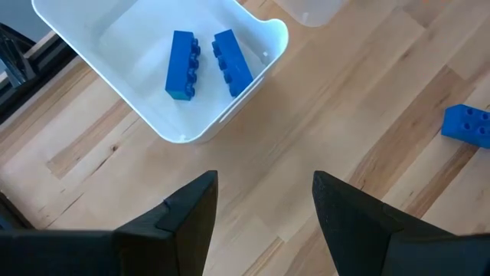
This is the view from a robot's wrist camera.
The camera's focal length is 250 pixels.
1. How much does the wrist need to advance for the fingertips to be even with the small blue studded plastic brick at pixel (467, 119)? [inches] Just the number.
6.0
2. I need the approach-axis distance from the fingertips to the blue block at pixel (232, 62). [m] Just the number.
0.165
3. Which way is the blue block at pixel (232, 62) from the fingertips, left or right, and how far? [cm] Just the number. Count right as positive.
-2.5
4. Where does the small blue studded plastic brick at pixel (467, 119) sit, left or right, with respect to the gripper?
right
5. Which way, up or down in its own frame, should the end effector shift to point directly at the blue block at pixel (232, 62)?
up
